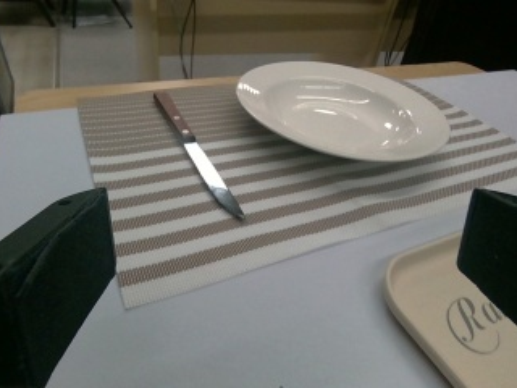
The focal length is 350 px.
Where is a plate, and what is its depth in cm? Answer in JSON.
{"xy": [333, 107], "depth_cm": 40.2}
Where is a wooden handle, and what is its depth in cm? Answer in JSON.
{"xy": [162, 97], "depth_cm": 37.6}
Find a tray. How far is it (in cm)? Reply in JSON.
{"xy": [485, 354], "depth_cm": 19.2}
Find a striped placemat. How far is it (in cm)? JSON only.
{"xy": [319, 199], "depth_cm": 28.3}
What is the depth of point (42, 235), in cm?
6.5
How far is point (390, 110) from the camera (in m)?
0.38
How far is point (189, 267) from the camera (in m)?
0.22
